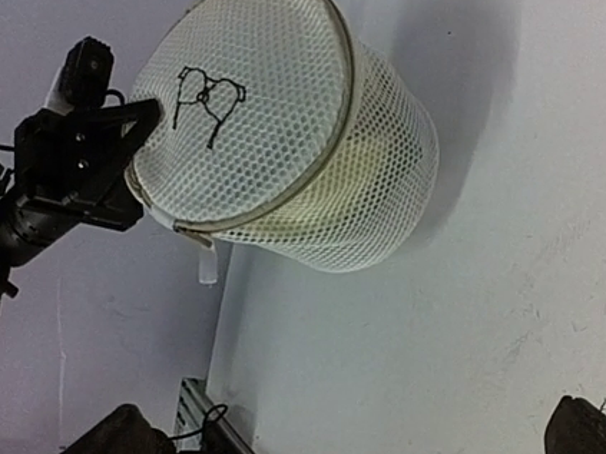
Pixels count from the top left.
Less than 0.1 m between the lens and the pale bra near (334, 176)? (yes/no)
no
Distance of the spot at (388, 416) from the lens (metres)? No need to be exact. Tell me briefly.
0.38 m or so.
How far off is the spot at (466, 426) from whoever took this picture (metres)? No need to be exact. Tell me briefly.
0.31 m.
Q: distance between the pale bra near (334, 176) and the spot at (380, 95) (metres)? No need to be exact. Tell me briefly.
~0.06 m
